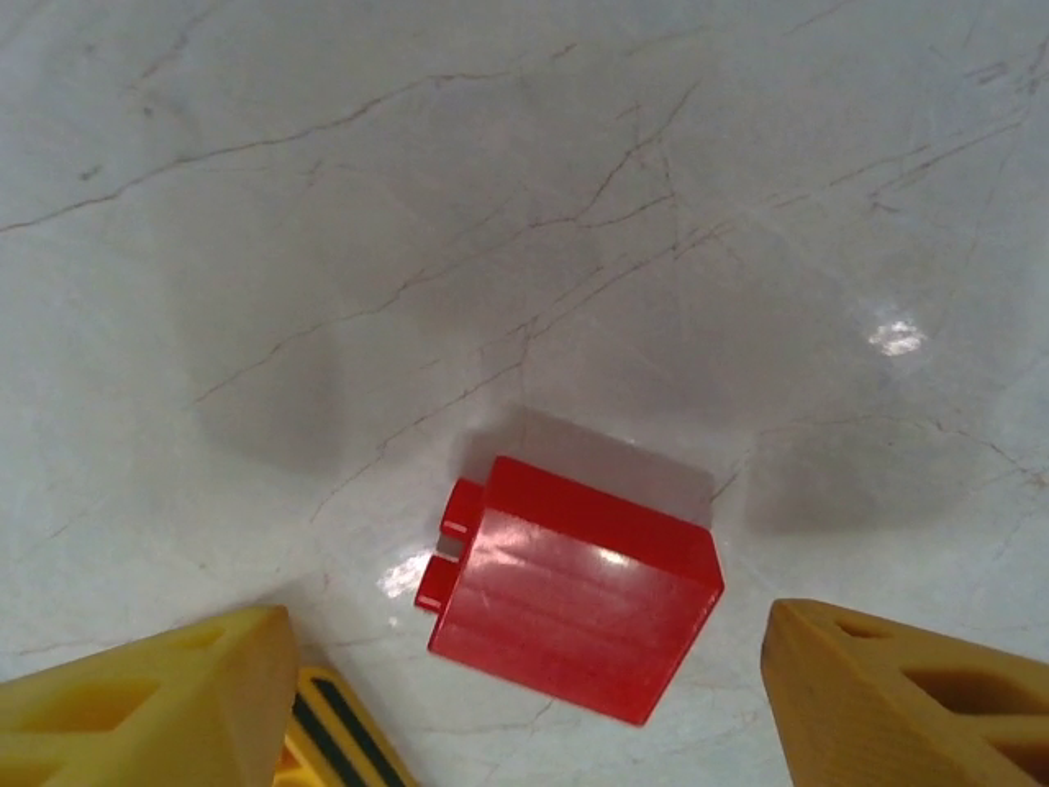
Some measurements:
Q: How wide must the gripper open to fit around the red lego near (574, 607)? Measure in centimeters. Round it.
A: Roughly 4 centimeters
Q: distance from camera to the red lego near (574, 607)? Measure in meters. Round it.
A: Roughly 0.10 meters
